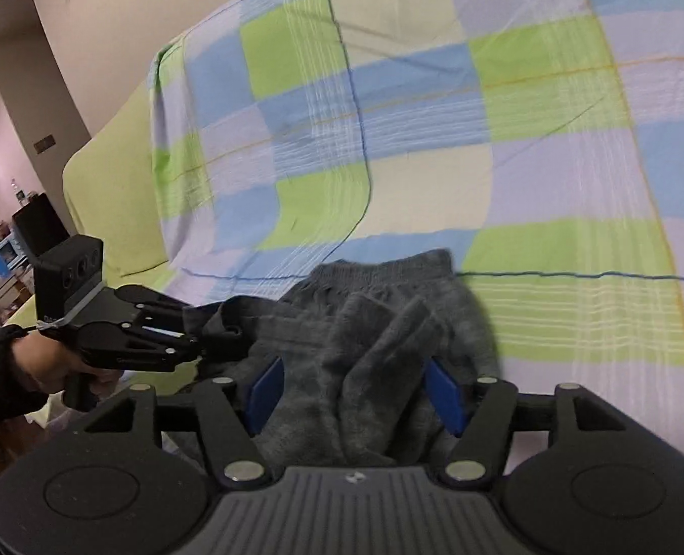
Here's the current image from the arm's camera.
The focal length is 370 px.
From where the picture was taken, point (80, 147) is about 83.8 in away.
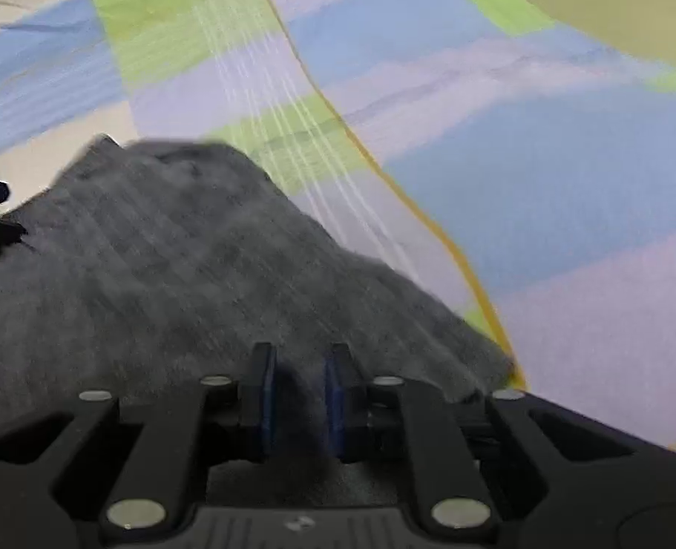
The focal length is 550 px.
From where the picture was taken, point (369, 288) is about 7.1 in away.
